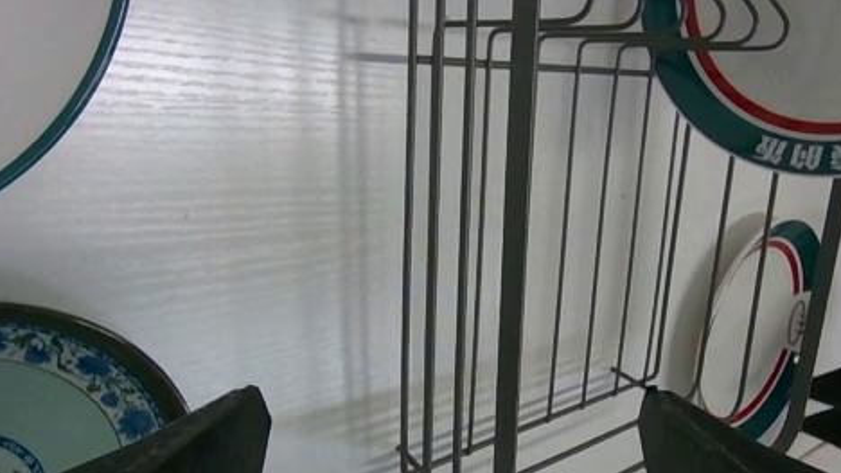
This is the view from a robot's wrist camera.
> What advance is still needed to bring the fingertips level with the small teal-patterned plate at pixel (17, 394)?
5.0 cm
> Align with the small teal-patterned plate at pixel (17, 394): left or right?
left
